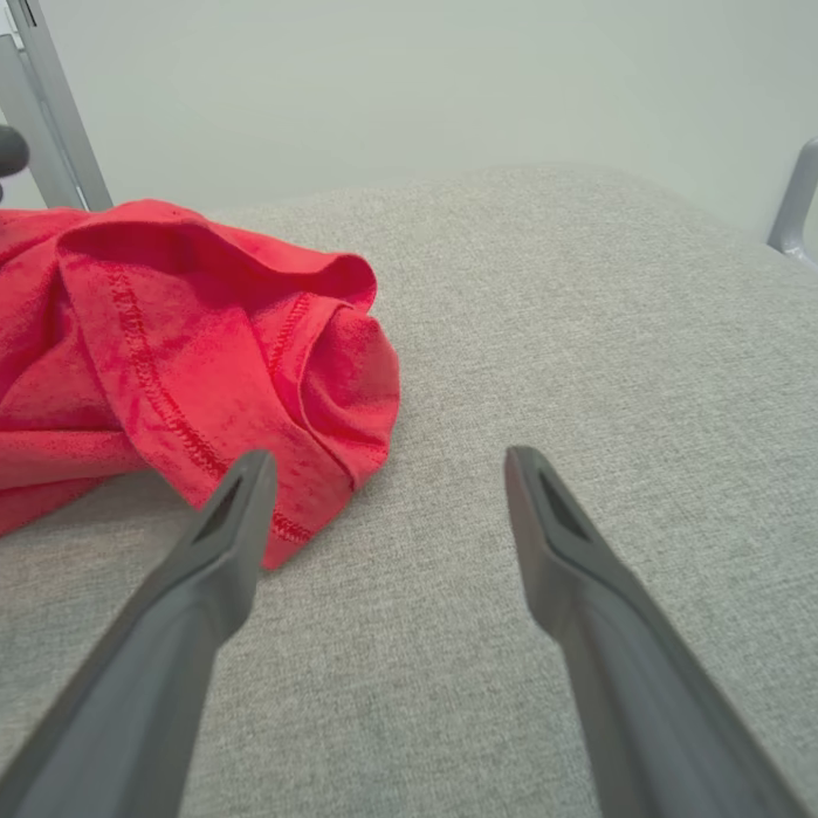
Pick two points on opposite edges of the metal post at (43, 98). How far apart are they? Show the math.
Actual span: about 7.4 cm
Edge pixels: (3, 114), (69, 89)
Span in pixels = sqrt((69 - 3)^2 + (114 - 89)^2) = 71 px
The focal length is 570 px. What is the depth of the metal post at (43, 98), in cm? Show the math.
Distance = focal length * actual span / span in pixels = 570 * 7.4 / 71 = 59.4 cm
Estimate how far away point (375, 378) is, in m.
0.194
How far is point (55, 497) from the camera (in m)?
0.198
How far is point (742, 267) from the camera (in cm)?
30.8
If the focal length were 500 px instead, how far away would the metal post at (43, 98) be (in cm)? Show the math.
Distance = focal length * actual span / span in pixels = 500 * 7.4 / 71 = 52.1 cm
